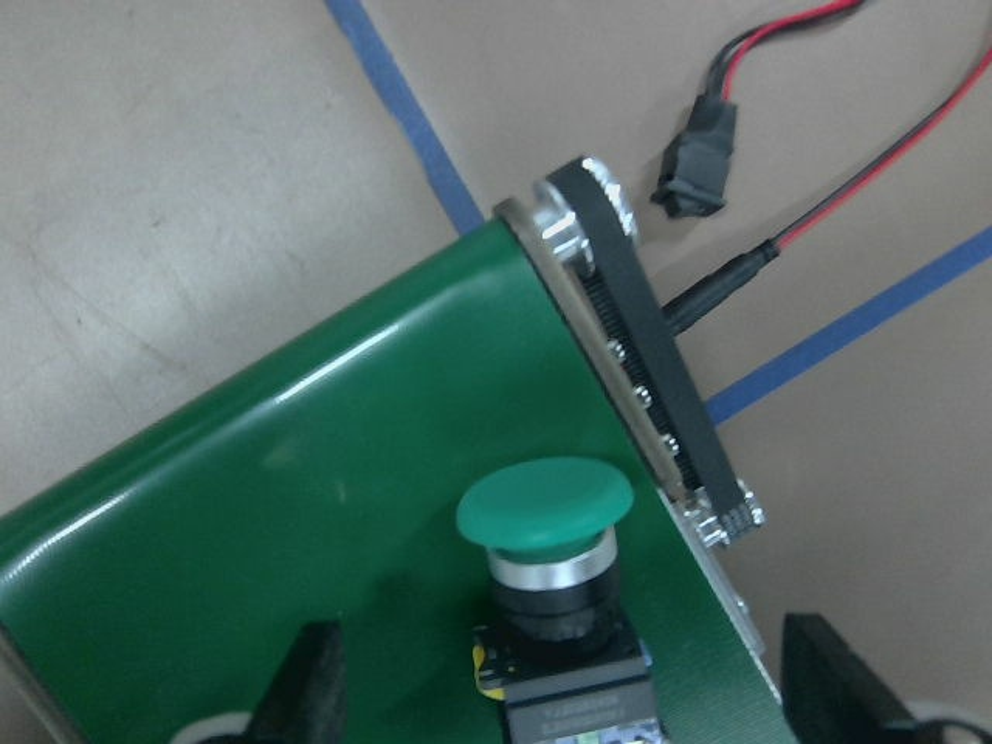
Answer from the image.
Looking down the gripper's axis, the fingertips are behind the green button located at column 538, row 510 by 0.4 in.
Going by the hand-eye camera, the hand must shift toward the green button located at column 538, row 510 up.
